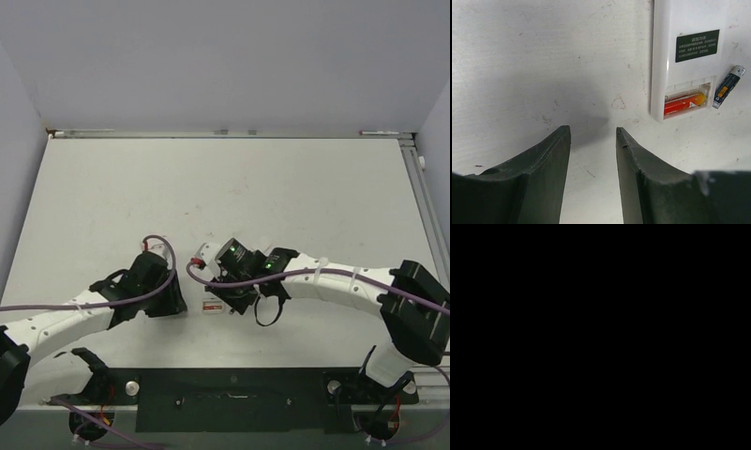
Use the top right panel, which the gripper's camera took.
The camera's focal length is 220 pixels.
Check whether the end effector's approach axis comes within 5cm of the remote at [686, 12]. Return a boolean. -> false
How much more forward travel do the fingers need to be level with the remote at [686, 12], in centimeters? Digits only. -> 5.0
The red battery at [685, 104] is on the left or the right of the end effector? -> right
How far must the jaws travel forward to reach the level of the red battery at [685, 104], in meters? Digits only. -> 0.029
